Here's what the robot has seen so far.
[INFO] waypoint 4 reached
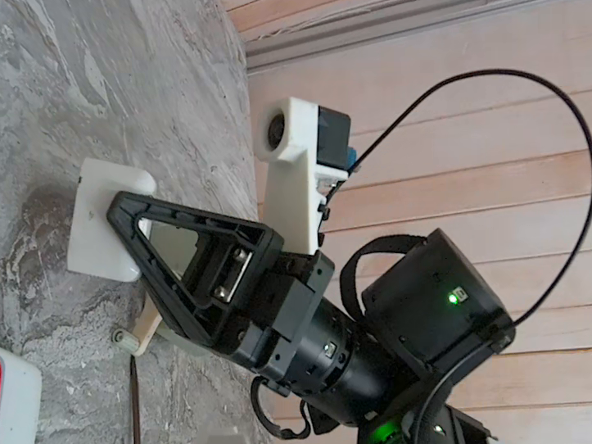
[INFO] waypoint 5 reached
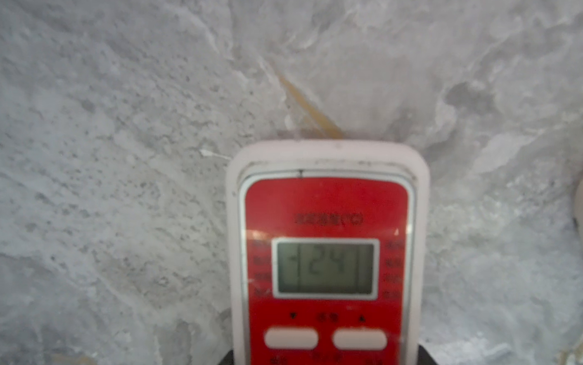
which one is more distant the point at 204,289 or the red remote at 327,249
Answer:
The point at 204,289.
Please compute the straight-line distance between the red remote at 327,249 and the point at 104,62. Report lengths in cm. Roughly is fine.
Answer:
8 cm.
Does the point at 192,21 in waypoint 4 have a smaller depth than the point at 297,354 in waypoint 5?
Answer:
No.
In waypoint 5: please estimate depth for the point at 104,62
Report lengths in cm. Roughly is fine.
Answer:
9 cm.
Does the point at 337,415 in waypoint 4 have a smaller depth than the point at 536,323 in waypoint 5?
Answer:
No.
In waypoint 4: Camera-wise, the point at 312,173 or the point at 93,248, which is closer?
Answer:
The point at 93,248.
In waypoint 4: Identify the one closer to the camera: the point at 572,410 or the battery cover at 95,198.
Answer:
The battery cover at 95,198.
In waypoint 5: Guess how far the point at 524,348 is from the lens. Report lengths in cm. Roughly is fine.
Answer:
8 cm.
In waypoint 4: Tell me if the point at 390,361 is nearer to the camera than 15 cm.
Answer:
No.
